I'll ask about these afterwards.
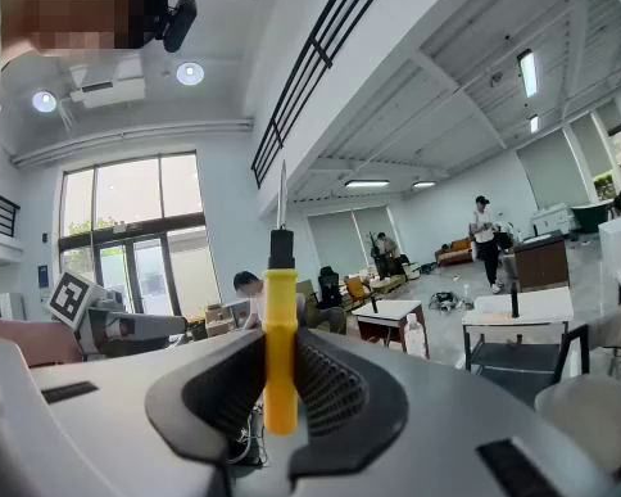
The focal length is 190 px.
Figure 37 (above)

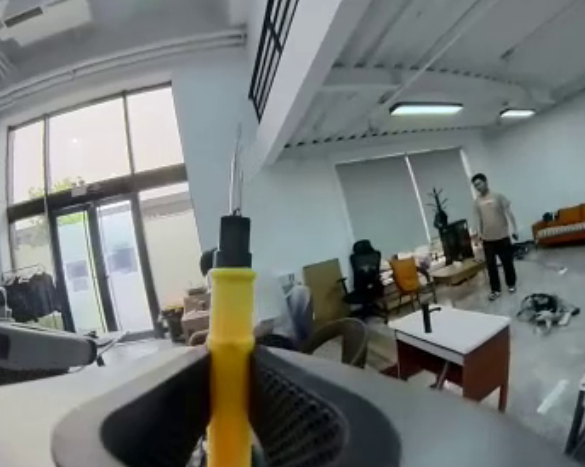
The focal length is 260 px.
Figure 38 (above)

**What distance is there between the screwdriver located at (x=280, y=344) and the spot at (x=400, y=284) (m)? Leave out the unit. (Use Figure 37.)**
5.95

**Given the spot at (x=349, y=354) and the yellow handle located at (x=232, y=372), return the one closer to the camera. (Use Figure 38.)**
yellow handle located at (x=232, y=372)

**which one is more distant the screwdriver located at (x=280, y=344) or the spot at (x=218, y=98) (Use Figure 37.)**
spot at (x=218, y=98)

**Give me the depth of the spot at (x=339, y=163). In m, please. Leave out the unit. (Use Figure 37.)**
3.05

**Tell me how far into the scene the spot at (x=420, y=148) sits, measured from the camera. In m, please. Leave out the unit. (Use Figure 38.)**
4.92

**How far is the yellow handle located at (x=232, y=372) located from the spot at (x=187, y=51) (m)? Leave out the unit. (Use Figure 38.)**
5.25

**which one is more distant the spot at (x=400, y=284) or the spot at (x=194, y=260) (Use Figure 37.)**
spot at (x=400, y=284)

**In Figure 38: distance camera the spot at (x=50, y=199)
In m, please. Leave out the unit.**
3.29

